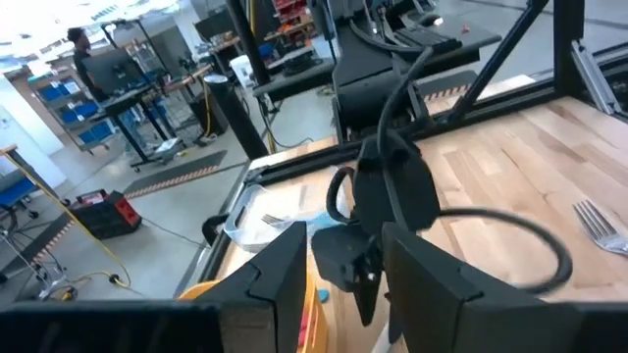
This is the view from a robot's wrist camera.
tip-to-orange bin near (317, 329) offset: 0 inches left, 8 inches down and 7 inches forward
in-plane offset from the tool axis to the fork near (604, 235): 13 inches right and 5 inches down
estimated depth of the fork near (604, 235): 14 inches
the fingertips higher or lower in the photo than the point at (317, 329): higher
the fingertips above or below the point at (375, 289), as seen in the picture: above
